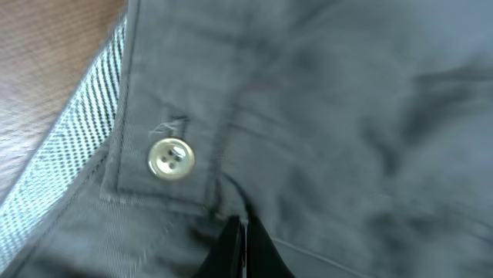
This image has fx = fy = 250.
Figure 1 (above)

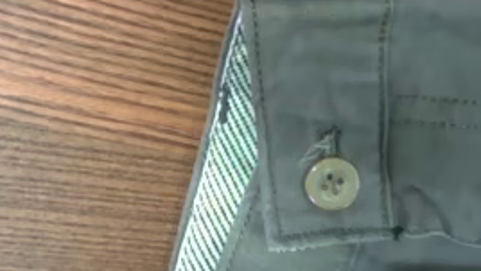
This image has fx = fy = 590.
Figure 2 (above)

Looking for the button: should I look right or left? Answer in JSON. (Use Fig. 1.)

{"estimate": "left"}

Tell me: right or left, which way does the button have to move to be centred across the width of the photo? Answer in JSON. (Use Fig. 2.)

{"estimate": "left"}

